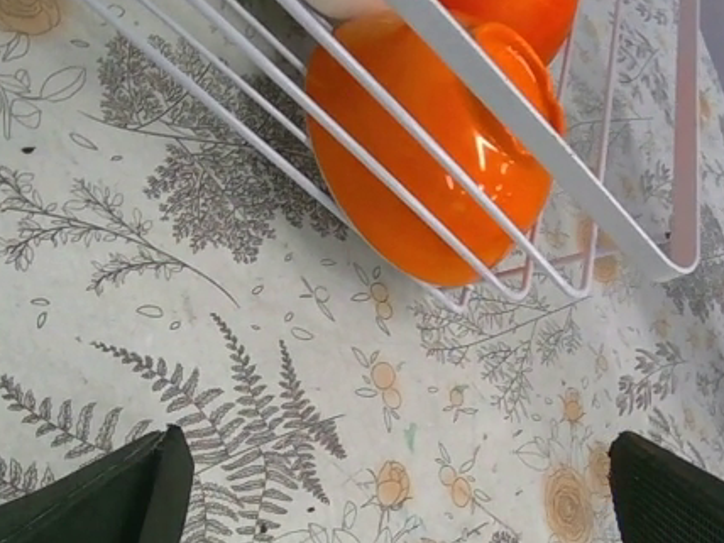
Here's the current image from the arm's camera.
To grab the dish rack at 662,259, do I steer left or right?
Answer: right
What's the sideways correction so the jaws line up with the orange bowl at 383,43?
Answer: left: 0.006 meters
How far is the orange bowl at 383,43 from where the picture was taken?
Answer: 0.261 meters
Find the depth of the dish rack.
Answer: 0.234 meters
